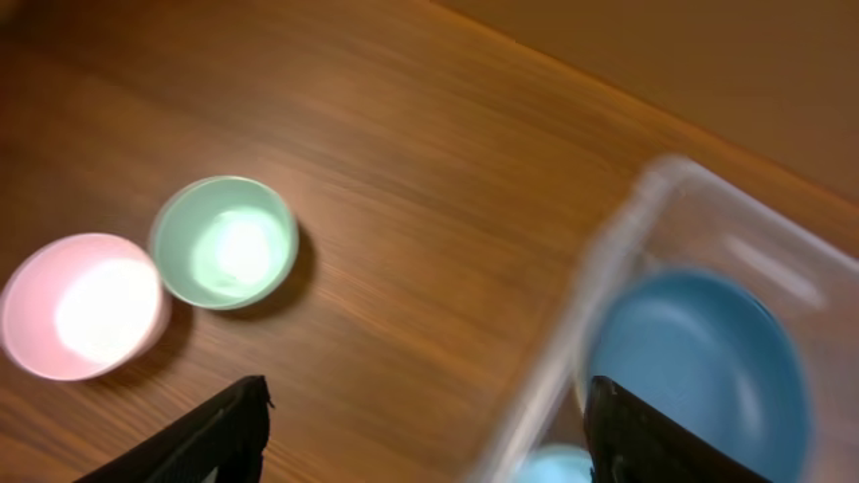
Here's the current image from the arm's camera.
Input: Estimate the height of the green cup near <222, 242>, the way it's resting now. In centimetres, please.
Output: 3.5
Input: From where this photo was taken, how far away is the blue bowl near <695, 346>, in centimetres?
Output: 41.2
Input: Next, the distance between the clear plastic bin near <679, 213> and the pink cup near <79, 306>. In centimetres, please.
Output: 60.6
